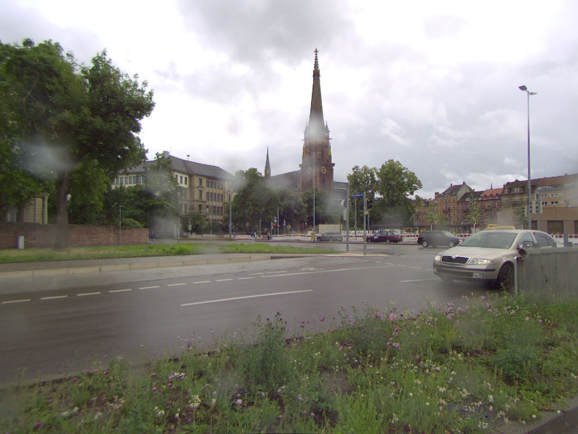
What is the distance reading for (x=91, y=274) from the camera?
41.7ft

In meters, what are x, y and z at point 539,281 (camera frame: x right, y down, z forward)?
(4.16, 1.04, 5.97)

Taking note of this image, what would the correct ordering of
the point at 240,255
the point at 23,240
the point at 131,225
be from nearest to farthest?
the point at 240,255, the point at 23,240, the point at 131,225

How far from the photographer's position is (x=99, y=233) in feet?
133

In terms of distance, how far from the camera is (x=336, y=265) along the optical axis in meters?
12.8

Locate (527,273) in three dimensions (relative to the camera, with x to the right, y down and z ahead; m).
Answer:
(3.89, 0.89, 5.87)

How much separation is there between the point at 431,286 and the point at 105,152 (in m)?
17.3

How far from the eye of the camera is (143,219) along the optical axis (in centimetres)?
5514

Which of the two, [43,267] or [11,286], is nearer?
[11,286]

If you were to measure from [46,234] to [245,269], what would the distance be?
31.8 m

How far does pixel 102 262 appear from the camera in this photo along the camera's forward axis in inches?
511

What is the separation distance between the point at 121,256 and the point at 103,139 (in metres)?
6.60

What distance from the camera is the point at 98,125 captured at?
1693cm

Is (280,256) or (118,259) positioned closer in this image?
(118,259)

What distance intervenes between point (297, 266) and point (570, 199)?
5720cm

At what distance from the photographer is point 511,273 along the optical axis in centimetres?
608

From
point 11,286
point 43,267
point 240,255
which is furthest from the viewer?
point 240,255

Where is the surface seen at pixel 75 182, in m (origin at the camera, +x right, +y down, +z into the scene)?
(-21.56, -3.33, 35.62)

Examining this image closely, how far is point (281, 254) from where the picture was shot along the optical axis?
54.8 feet

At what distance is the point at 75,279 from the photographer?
10.7 m

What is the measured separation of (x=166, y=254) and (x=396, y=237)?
104 feet

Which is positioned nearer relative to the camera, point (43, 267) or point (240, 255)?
point (43, 267)

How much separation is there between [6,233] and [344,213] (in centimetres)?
2964
